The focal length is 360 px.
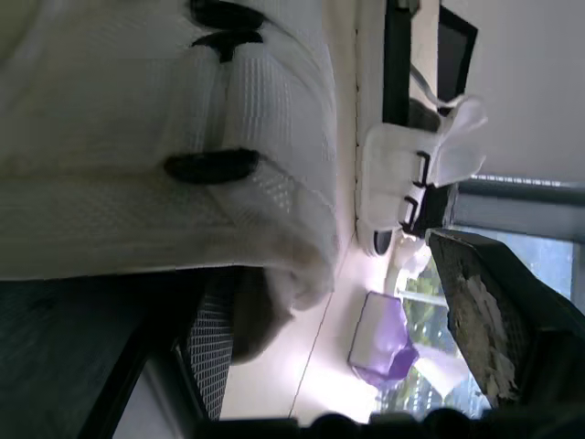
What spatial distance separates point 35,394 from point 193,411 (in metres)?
0.027

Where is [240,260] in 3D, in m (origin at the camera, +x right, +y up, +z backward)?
(-0.009, -0.006, -0.058)

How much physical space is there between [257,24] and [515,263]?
72mm

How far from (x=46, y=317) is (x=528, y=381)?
0.284ft

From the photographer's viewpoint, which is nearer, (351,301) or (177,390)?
(177,390)

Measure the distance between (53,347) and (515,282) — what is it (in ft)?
0.274

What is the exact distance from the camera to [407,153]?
288 mm

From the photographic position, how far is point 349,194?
311 millimetres

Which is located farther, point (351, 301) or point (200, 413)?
point (351, 301)

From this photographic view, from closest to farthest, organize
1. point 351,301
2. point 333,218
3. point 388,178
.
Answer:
point 333,218 < point 388,178 < point 351,301

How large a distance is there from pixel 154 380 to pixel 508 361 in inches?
2.48

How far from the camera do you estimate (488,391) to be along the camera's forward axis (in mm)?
73

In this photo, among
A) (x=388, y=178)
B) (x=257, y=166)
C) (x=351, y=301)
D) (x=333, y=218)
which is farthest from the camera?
(x=351, y=301)

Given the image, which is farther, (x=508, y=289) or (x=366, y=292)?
(x=366, y=292)

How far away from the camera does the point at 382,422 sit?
52 millimetres

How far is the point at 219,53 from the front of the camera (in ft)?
0.223

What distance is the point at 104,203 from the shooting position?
0.058 m

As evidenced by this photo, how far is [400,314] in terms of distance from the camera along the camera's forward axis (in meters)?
0.451

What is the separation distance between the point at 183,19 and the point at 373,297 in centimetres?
43.3

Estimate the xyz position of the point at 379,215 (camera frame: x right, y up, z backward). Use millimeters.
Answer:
(81, 5, -336)

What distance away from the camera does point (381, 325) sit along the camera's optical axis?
44.3 centimetres

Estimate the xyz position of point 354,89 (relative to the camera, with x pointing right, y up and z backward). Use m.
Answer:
(0.046, 0.100, -0.271)

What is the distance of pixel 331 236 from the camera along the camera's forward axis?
0.254 ft
